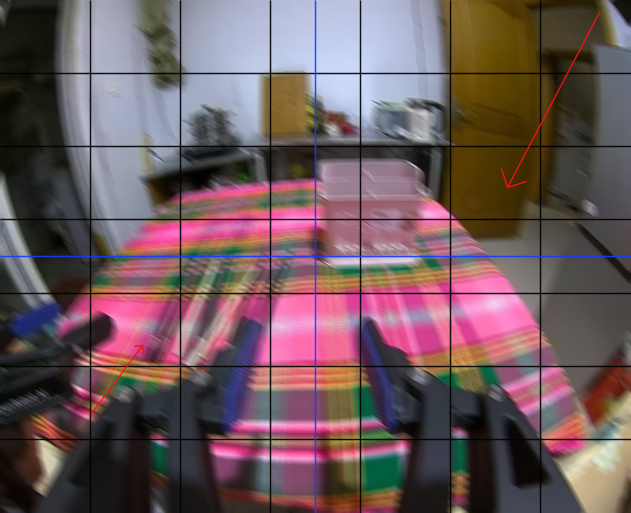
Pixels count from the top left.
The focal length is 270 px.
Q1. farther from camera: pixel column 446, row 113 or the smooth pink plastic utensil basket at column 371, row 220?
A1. pixel column 446, row 113

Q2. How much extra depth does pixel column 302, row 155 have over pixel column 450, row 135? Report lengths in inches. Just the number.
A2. 13.2

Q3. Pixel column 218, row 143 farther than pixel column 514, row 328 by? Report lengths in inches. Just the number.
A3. 41.0

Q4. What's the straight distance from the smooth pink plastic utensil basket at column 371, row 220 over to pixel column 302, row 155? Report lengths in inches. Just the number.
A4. 57.2

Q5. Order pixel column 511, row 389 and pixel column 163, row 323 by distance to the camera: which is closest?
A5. pixel column 511, row 389

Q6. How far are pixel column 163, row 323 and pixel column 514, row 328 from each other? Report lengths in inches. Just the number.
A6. 18.7

